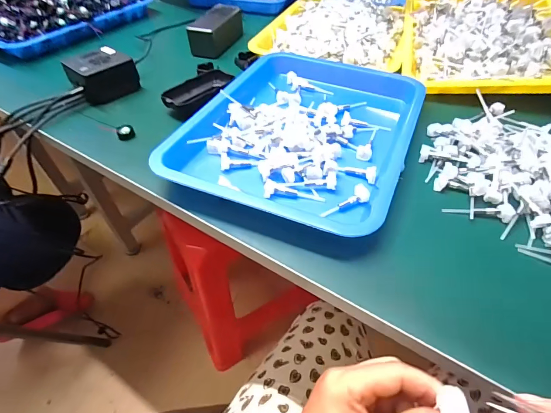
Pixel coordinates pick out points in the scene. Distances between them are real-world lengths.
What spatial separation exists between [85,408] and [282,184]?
965 mm

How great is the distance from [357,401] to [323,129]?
313mm

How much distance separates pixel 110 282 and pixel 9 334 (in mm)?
335

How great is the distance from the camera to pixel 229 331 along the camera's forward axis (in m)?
0.856

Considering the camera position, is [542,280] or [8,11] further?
[8,11]

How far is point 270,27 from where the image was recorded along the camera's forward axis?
634 millimetres

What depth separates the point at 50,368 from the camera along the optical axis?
1.028 meters

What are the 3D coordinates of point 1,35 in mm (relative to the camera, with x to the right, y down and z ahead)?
(-495, -310, 652)

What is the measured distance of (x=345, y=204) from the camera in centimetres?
35.4

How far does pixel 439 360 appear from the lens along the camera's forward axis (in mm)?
257

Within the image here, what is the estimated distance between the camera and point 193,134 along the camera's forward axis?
1.406 feet

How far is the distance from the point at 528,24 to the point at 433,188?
35.7 centimetres

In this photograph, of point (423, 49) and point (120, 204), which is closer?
point (423, 49)

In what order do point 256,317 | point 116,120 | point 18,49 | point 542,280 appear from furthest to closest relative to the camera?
point 256,317
point 18,49
point 116,120
point 542,280

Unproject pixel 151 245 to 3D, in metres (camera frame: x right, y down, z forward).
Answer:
(-0.452, 0.144, 1.287)

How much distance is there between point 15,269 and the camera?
30.31 inches

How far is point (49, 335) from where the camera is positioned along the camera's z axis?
1.034 meters

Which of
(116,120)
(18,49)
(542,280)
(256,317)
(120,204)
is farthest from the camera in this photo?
(120,204)

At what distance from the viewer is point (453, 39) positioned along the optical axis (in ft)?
1.714

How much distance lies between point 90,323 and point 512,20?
1250 millimetres

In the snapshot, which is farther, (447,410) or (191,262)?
(191,262)

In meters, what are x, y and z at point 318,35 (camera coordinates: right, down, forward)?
(0.078, -0.301, 0.587)

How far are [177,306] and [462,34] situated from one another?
3.466 feet
